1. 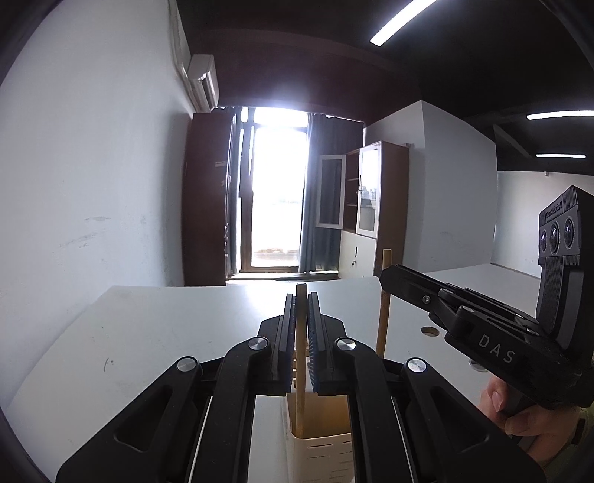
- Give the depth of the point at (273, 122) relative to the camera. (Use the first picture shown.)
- Roughly 9.7 ft from the viewpoint.
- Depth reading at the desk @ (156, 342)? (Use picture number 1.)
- 1.4 ft from the camera.
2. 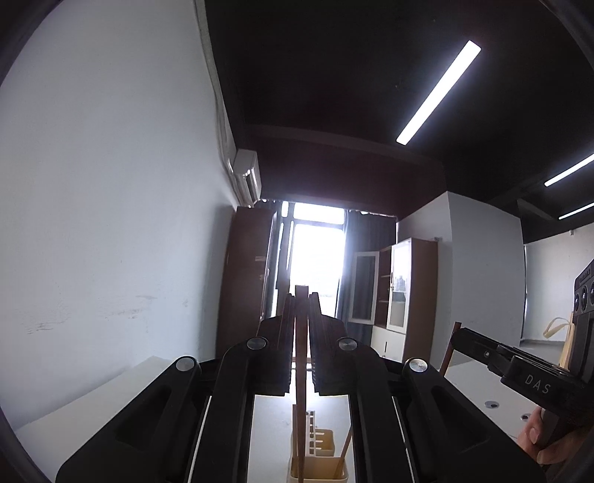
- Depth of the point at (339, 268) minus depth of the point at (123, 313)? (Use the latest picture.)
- Something like 8.7 ft.
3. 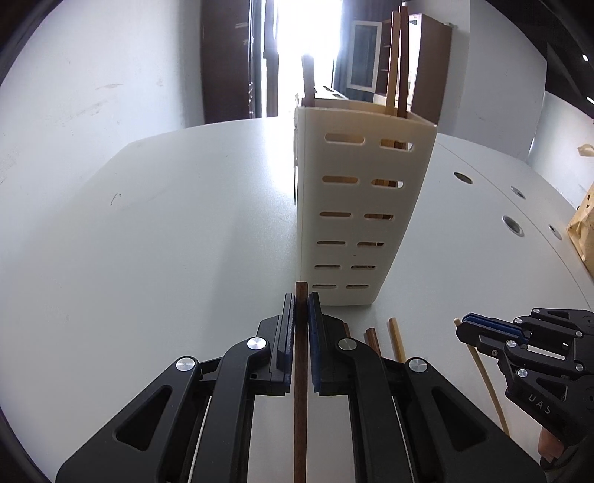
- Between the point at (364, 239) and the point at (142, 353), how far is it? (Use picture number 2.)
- Around 10.2 ft.
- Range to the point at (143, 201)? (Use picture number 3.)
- The depth is 1.1 ft.
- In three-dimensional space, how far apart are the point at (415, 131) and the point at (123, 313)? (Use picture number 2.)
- Around 7.2 ft.
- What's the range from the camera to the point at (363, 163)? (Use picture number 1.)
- The camera is 8.3 ft from the point at (363, 163).
